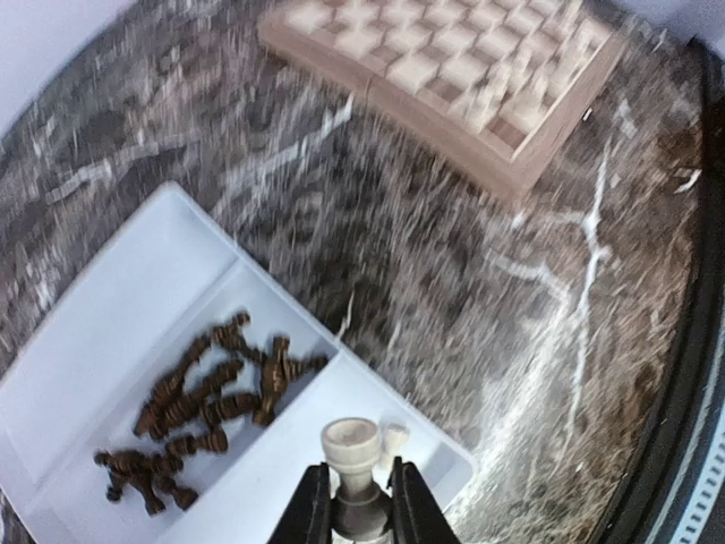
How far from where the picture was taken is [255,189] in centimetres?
27.8

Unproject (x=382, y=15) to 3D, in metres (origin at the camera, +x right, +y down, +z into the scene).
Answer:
(0.027, -0.238, 0.304)

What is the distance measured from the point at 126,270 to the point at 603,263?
1.181ft

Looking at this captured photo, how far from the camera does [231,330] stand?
238 mm

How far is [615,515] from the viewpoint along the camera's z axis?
0.662 ft

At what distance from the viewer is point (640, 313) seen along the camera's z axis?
0.246 m

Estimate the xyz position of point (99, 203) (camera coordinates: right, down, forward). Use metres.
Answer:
(-0.215, -0.059, 0.279)

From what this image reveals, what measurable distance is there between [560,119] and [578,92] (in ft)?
0.157

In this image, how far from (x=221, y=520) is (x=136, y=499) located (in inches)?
2.55

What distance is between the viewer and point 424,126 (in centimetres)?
27.1

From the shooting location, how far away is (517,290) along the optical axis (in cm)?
25.4

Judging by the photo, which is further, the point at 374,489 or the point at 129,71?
the point at 129,71

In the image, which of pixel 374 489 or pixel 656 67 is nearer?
pixel 374 489

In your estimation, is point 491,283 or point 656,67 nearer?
point 491,283

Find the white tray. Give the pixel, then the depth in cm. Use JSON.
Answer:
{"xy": [102, 329], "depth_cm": 24.4}

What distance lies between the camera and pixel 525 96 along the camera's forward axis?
275 millimetres

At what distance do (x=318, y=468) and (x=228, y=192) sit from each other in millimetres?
237

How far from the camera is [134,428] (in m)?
0.211
